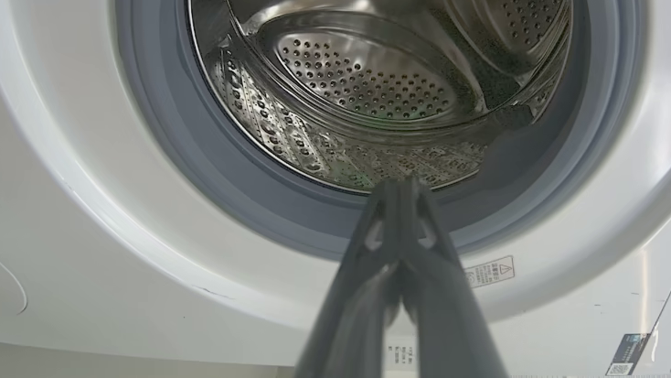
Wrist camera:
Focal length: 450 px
- Looking at this photo, what's the depth of the machine at x=9, y=123?
- I'd estimate 14.1 inches.
- what is distance of the surface at x=413, y=58 to the camera
- 27.1 inches.
- Distance, the machine at x=9, y=123 to the surface at x=413, y=58?
- roughly 20.0 inches
